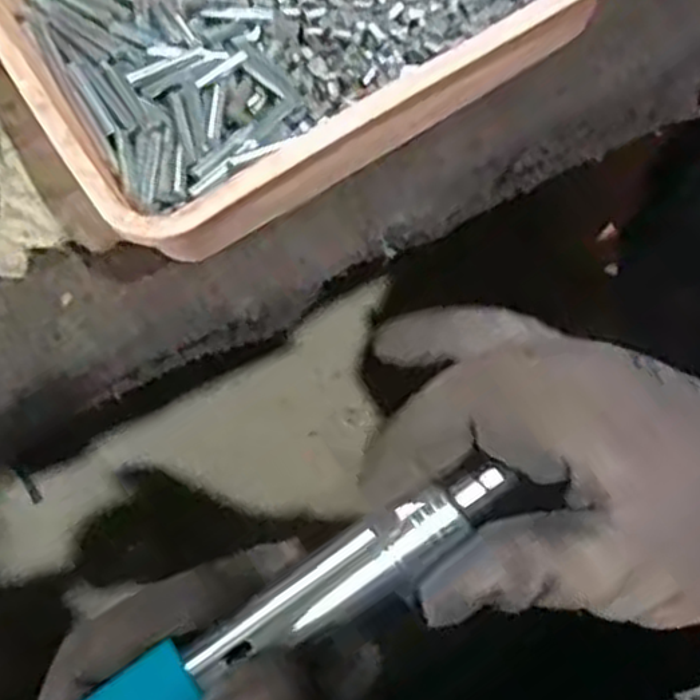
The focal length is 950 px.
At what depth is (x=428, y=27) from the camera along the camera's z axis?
0.33 meters

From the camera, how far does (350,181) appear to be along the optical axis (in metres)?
0.32

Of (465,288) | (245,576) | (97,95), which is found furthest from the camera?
(465,288)

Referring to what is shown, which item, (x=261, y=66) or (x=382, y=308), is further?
(x=382, y=308)

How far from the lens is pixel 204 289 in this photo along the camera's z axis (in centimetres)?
31.5

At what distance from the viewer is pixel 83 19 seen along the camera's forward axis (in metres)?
0.33

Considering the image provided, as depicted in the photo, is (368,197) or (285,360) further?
(285,360)

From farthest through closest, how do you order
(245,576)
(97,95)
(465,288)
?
(465,288)
(97,95)
(245,576)

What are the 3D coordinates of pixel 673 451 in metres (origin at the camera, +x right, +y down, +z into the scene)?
(0.084, 0.026, 0.246)

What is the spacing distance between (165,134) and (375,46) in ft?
0.27

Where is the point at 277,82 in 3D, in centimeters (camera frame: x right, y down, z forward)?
(-2.5, -9.3, 32.5)

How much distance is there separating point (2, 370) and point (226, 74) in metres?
0.12

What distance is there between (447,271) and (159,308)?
1.902 feet

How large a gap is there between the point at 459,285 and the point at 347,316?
11.2cm

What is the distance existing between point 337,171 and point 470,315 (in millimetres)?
66

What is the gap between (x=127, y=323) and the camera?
312 millimetres

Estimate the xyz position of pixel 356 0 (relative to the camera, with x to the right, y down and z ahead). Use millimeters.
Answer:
(2, -126, 336)

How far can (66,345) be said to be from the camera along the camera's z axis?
12.33 inches

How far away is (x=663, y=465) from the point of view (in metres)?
0.25

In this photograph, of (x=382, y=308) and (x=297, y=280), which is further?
(x=382, y=308)

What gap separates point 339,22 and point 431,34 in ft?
0.11

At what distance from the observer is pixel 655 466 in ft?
0.80

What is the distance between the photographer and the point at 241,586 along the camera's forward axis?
0.837ft
